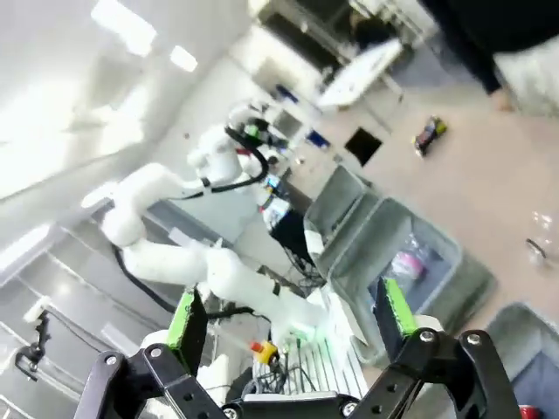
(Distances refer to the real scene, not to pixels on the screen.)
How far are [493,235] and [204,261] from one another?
0.70 meters

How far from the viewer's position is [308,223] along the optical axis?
1060mm

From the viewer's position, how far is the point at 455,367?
0.280ft

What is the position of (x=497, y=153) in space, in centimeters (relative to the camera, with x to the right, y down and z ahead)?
(46.8, -13.8, 54.4)

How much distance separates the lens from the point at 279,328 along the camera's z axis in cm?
98.0

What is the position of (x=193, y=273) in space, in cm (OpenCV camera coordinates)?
(-22.2, 15.0, 84.7)

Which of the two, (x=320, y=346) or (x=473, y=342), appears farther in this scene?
(x=320, y=346)

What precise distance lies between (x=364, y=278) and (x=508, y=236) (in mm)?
336

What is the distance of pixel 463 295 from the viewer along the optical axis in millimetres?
383

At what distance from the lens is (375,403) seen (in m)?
0.07

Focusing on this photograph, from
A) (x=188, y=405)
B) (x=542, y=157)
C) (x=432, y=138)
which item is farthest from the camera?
(x=432, y=138)

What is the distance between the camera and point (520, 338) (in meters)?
0.26

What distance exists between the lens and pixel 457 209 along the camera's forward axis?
0.61 m

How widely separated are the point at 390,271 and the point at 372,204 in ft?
0.63

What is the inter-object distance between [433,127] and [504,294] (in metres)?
0.57

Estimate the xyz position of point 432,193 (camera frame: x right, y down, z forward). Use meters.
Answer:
(0.397, -0.064, 0.732)

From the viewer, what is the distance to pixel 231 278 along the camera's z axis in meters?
0.85

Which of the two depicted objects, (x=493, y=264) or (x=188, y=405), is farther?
(x=493, y=264)

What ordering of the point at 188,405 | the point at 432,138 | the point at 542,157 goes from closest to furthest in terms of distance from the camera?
the point at 188,405 → the point at 542,157 → the point at 432,138

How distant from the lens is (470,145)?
66.5 centimetres

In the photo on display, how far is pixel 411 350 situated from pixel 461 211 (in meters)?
0.61

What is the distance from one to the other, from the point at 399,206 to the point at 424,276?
150 mm
